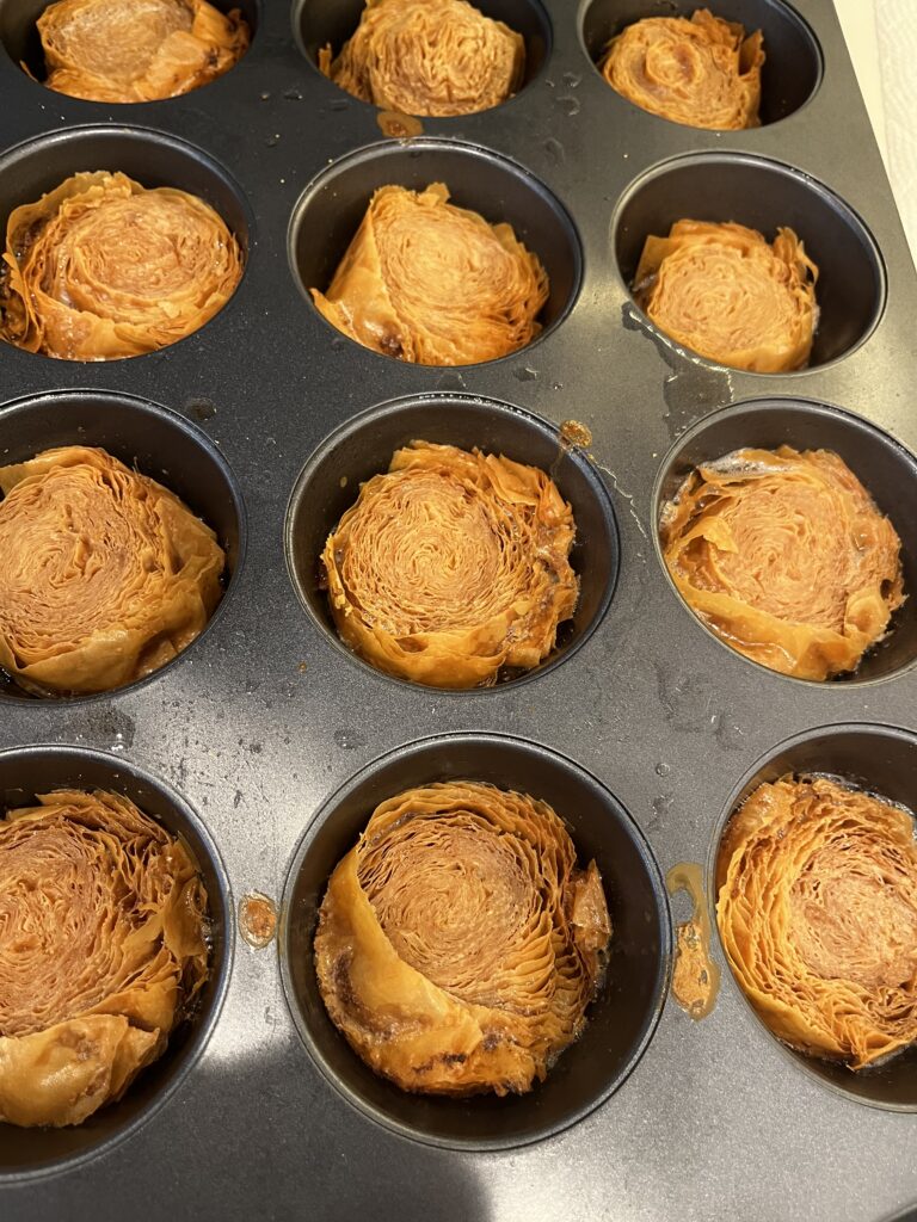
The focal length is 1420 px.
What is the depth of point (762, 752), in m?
0.266
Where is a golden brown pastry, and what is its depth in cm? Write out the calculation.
Pixel: (462, 939)
Opposite edges: (445, 1093), (477, 783)
Size in pixels = √((477 − 445)² + (1093 − 783)²) = 312 px
Physical size ≈ 5.6 cm
Depth = focal length × physical size / size in pixels = 1420 × 5.6 / 312 = 25.5 cm
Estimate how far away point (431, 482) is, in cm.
29.3
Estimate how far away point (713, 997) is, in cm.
24.6
